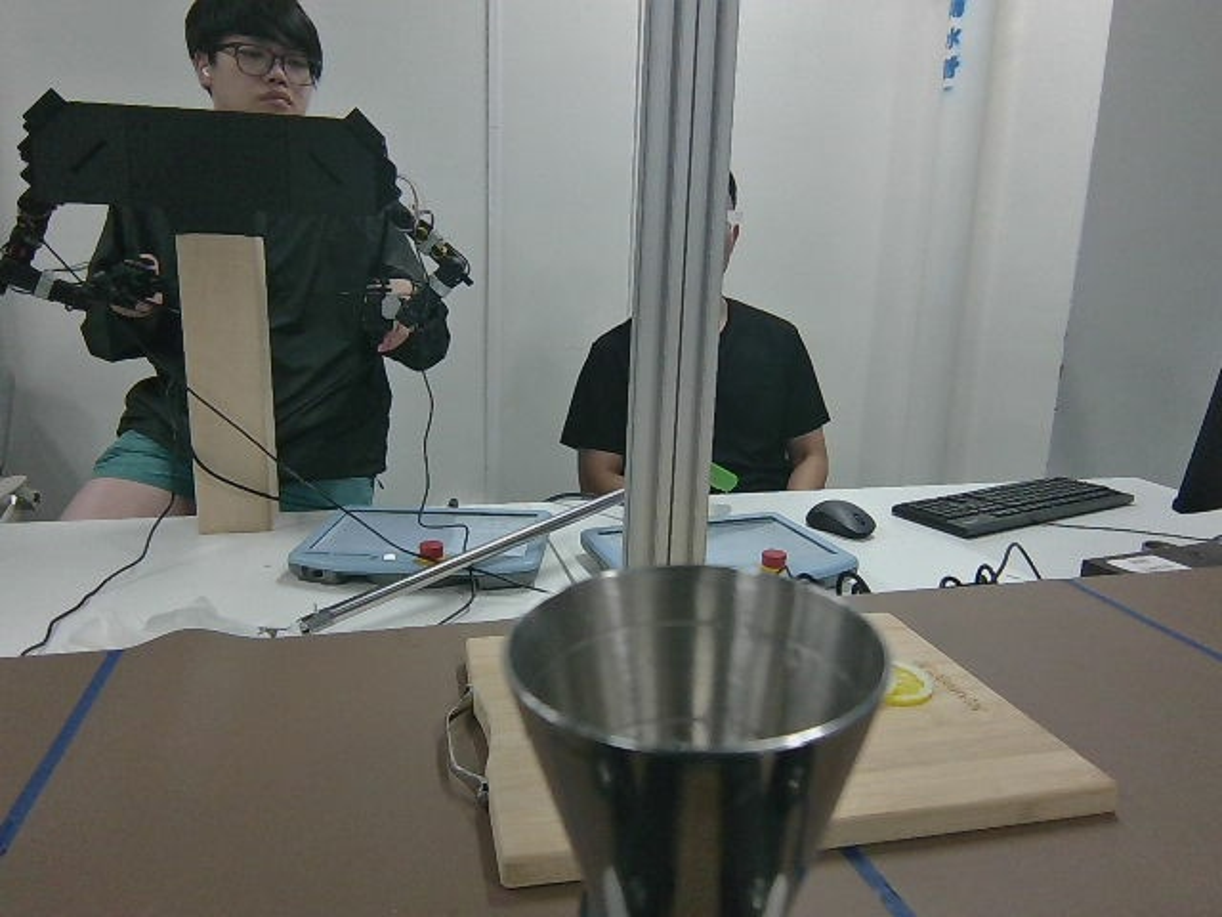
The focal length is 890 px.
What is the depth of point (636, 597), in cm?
13.6
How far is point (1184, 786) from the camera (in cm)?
50.1
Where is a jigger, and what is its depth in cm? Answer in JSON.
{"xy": [697, 702], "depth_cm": 13.5}
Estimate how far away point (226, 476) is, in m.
1.200
